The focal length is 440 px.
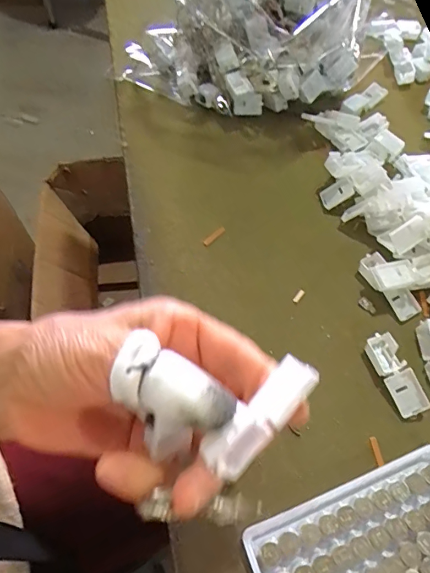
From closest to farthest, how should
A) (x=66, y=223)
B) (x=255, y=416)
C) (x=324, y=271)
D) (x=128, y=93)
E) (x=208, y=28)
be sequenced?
(x=255, y=416), (x=324, y=271), (x=208, y=28), (x=128, y=93), (x=66, y=223)

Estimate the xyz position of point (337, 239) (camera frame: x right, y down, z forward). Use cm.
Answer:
(10.2, -3.9, 35.8)

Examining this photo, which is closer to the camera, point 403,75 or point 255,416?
point 255,416

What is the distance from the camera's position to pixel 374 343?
30.1 centimetres

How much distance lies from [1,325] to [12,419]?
47mm

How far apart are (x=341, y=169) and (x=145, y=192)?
165 millimetres

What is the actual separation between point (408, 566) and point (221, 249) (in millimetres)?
238

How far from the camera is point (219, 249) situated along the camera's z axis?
13.93 inches

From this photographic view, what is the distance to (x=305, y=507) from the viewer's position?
0.835 feet

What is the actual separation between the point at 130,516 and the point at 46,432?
0.183m

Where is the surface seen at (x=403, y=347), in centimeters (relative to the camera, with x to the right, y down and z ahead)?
(13.4, 4.3, 30.8)

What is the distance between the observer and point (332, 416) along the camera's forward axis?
285mm

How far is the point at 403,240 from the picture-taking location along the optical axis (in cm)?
32.2

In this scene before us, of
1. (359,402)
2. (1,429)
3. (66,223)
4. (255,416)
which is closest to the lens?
(255,416)

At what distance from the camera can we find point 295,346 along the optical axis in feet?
1.010

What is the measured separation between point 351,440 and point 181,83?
13.44 inches

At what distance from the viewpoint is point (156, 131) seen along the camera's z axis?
1.366 ft

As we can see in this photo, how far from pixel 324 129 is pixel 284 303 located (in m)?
0.192

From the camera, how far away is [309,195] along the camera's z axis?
0.379 m

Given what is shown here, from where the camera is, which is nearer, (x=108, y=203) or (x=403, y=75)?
(x=403, y=75)

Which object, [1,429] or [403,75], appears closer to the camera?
[1,429]

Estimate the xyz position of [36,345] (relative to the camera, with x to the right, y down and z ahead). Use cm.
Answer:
(-7.6, 2.5, 19.6)

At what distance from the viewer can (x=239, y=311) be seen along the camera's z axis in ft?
1.072
